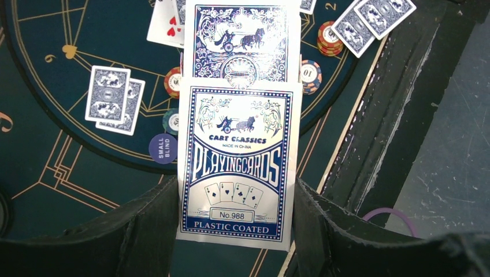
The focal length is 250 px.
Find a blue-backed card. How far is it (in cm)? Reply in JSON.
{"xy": [109, 78], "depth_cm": 38.9}
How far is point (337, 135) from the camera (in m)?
0.389
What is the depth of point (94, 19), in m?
0.391
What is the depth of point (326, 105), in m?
0.386
